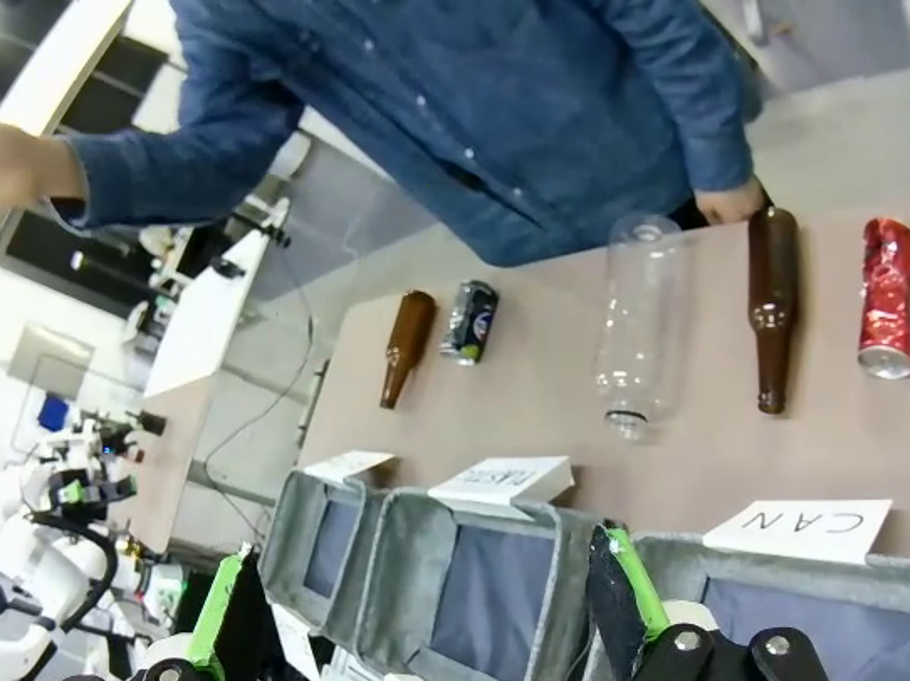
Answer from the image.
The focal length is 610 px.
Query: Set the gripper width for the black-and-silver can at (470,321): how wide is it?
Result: 5.6 cm
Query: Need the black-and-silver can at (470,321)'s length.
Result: 11.5 cm
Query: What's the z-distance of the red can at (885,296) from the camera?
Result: 37.0 cm
